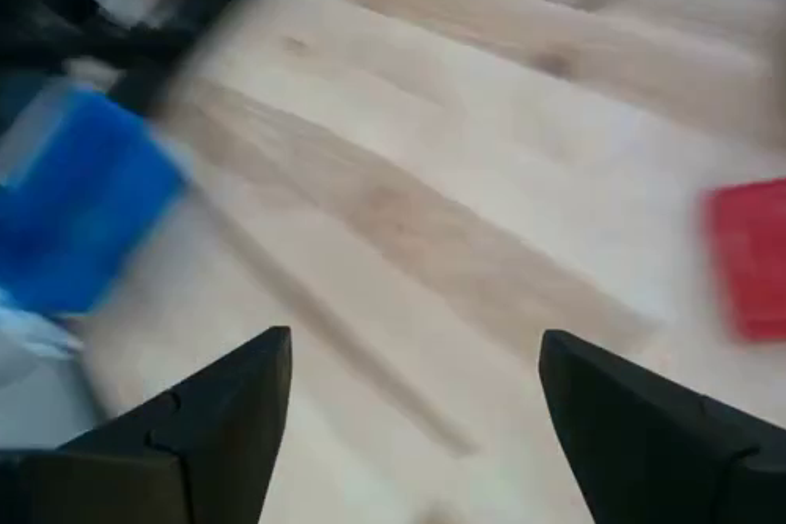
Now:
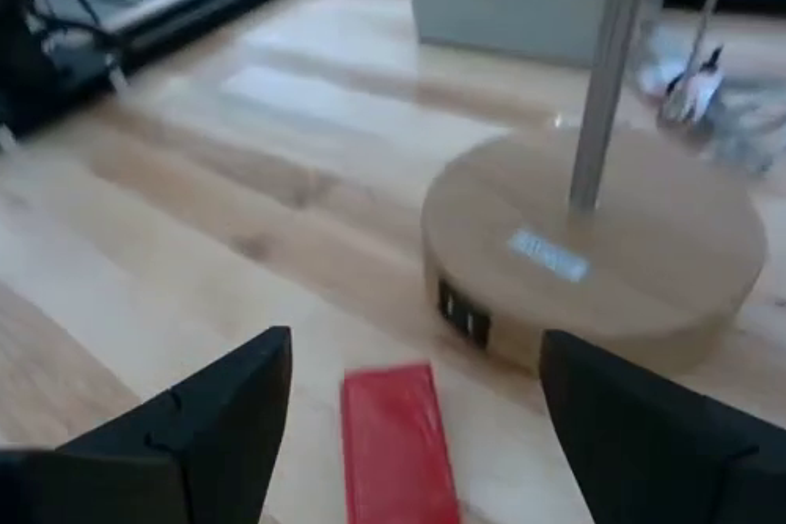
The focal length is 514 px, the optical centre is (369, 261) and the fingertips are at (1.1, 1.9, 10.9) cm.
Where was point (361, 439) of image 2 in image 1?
[739, 253]
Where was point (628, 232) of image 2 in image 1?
out of view
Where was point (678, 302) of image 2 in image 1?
out of view
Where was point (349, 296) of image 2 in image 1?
[682, 108]
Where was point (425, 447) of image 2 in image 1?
out of view
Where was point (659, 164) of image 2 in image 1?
out of view
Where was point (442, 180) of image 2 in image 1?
out of view
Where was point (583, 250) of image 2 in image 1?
out of view
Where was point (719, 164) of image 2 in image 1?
out of view
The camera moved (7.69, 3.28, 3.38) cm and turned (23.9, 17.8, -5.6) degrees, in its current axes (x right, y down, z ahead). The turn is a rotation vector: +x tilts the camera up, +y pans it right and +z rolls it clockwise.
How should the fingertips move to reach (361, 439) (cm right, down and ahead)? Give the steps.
In image 1: (739, 253)
Lens distortion: small
With the camera's turn undone = (739, 253) rotated by (-23.9, -17.8, 5.6) degrees = (545, 492)
Disparity in x = 545 − 361 = 184 px
Pixels from centre = 545 − 369 = 176 px
Depth = (focal length × move right − pixels from centre × move ahead) / disparity = (514 × 7.69 − 176 × 3.38) / 184 = (3952.66 − 594.88) / 184 = 3357.78 / 184 = 18.2 cm
Right of the camera = (x − centre x) × depth / focal length = (361 − 369) × 18.2 / 514 = -0.3 cm
Down from the camera = (y − centre y) × depth / focal length = (439 − 261) × 18.2 / 514 = 6.3 cm
Offset = (right, down, depth) − fingertips = (-0.3, 6.3, 18.2) − (1.1, 1.9, 10.9) = (-1.4, 4.4, 7.3) cm
Would the fingertips close on that exact spot? no
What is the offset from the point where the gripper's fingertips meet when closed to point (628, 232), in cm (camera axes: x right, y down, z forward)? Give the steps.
In image 1: out of view, so can't triangulate
Depth by eye ≈ 20.7 cm
Right of the camera = (x − centre x) × depth / focal length = (628 − 369) × 20.7 / 514 = 10.4 cm
Down from the camera = (y − centre y) × depth / focal length = (232 − 261) × 20.7 / 514 = -1.2 cm
Offset = (right, down, depth) − fingertips = (10.4, -1.2, 20.7) − (1.1, 1.9, 10.9) = (9.3, -3.1, 9.8) cm
Would the fingertips close on that exact spot? no
